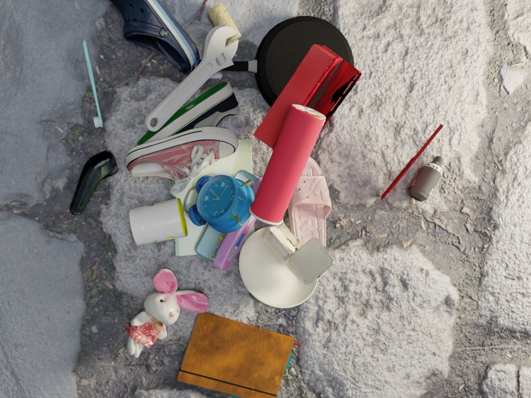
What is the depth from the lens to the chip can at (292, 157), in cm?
95.1
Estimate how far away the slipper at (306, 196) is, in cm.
110.5
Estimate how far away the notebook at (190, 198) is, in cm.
111.3
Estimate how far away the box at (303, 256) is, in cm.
101.0
